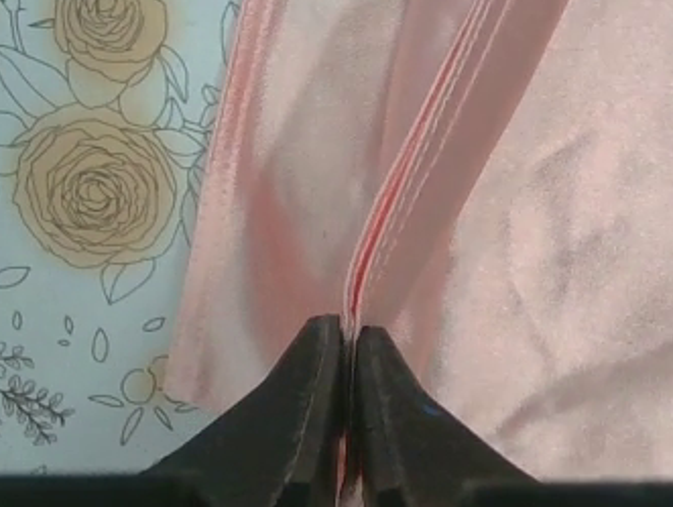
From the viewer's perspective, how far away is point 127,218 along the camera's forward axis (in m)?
0.197

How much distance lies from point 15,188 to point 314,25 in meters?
0.082

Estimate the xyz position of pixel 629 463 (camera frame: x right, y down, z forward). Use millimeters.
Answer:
(79, 57, 214)

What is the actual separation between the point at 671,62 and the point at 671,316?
0.064m

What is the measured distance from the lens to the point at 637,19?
18.6 cm

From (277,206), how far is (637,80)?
92 millimetres

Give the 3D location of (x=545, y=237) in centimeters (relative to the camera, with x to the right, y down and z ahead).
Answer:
(5.2, -0.4, 19.8)

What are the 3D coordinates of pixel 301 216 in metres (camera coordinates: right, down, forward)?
(-0.008, -0.009, 0.196)

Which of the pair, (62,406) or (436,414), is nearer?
(436,414)

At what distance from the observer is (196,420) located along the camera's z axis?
0.687ft

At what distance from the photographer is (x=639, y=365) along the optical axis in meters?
0.206

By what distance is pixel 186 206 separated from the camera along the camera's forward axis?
19.7 cm

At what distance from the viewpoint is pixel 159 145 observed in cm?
19.3

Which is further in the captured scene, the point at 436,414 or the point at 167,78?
the point at 167,78

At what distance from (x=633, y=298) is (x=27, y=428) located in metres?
0.160

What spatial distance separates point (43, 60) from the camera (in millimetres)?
188

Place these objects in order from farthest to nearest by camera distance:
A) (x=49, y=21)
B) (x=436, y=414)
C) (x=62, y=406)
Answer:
(x=62, y=406)
(x=49, y=21)
(x=436, y=414)

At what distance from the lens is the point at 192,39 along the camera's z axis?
0.188m

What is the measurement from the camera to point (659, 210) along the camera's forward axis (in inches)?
7.74

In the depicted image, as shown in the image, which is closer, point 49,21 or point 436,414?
point 436,414

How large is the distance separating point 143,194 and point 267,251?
33mm

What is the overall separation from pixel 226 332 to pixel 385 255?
4.6 cm

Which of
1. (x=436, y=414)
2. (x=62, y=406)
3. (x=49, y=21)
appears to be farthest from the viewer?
(x=62, y=406)
